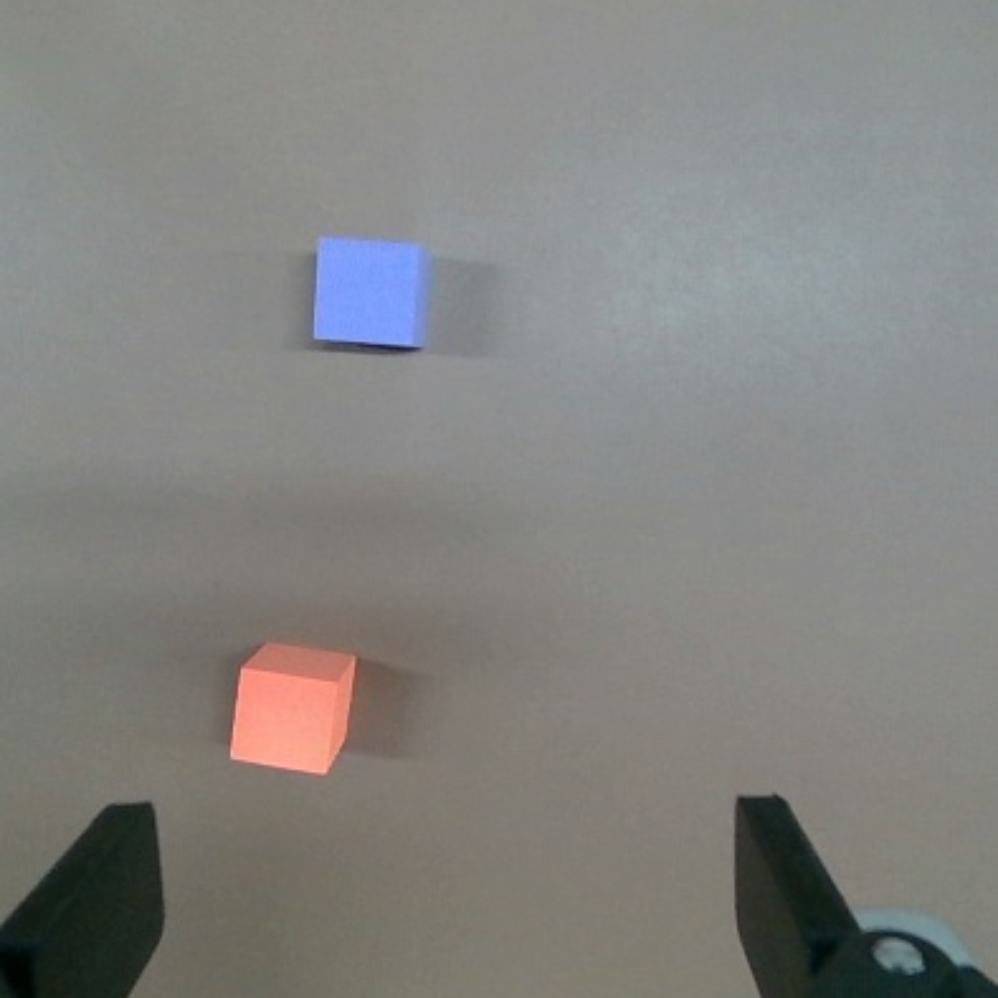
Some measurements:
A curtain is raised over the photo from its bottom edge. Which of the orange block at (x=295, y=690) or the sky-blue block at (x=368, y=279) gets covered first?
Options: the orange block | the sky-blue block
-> the orange block
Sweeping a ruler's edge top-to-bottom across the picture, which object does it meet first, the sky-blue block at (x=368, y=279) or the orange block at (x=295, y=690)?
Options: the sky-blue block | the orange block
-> the sky-blue block
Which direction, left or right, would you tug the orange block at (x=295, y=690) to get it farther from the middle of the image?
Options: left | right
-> left
